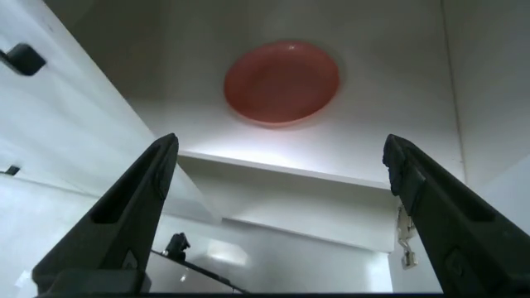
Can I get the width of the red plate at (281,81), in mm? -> 157mm
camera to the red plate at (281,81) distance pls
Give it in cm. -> 38.6cm
